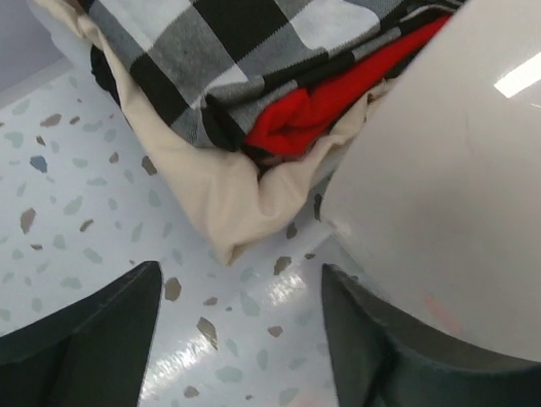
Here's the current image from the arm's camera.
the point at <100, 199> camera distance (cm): 35
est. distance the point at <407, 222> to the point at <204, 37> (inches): 6
